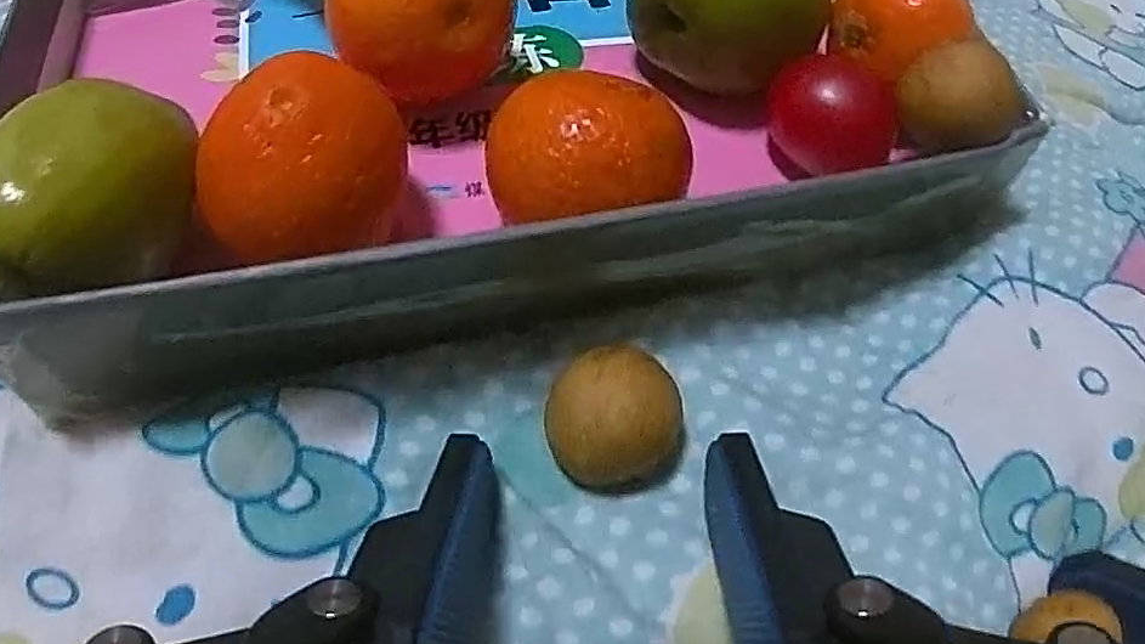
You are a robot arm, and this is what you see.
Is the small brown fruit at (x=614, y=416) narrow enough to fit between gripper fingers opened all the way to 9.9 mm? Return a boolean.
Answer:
False
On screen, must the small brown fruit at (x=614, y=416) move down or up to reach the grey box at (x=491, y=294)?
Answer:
Up
